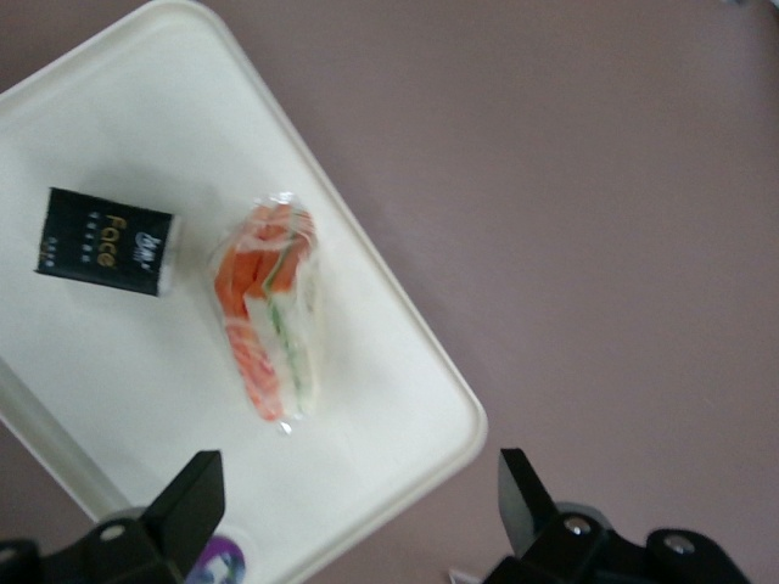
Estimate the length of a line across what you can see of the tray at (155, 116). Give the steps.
Real size ~ 27.3 cm
Edge pixels: (13, 430), (346, 207)
Size in pixels = sqrt((346 - 13)**2 + (430 - 207)**2) = 401 px
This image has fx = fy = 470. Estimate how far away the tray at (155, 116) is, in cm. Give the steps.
Depth = focal length * real size / size in pixels = 470 * 27.3 / 401 = 32.0 cm
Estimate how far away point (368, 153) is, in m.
0.333
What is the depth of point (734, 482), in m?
0.409
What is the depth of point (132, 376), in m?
0.323
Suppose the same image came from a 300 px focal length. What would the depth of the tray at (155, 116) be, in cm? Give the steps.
Depth = focal length * real size / size in pixels = 300 * 27.3 / 401 = 20.4 cm
